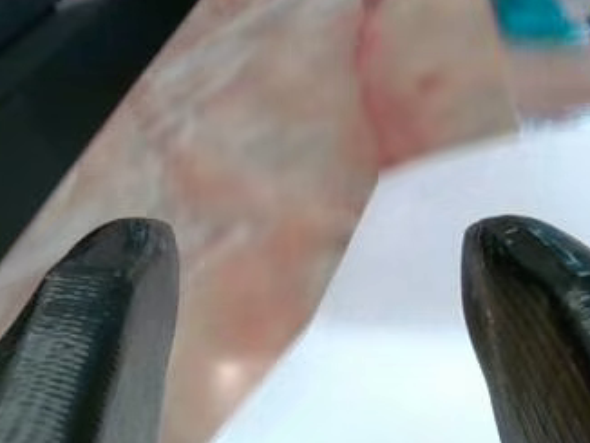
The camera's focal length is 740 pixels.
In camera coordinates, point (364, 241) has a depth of twenty-one centimetres.
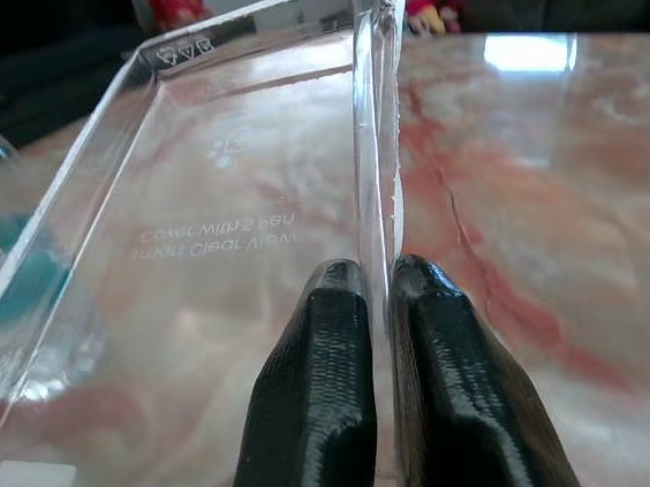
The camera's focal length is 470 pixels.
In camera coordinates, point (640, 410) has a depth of seventeen centimetres.
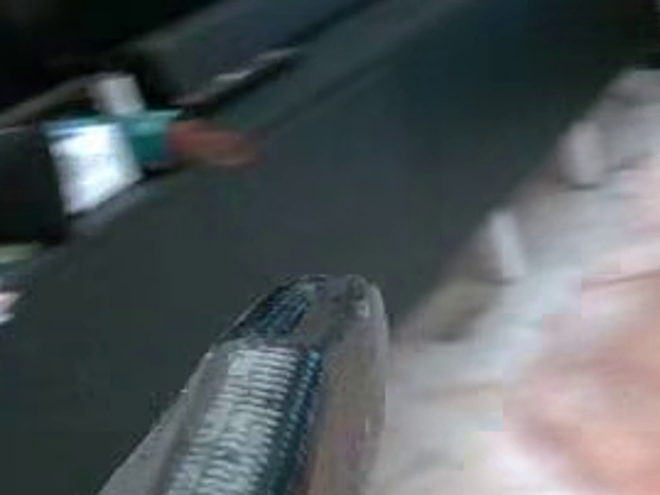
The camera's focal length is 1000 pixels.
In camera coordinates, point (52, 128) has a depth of ninety-five centimetres.
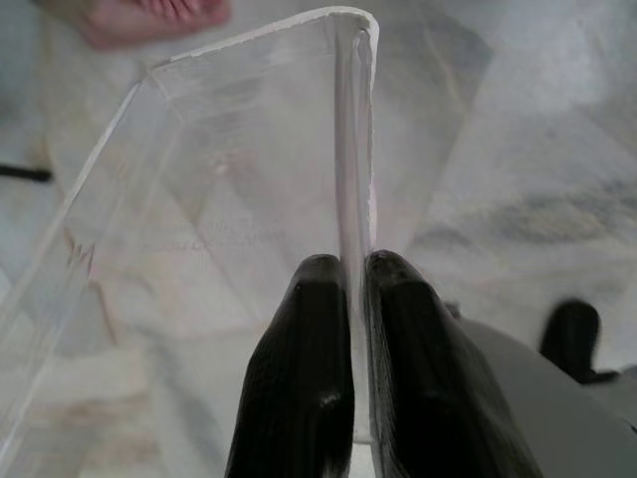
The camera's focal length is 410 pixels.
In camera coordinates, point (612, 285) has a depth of fifty-nine centimetres.
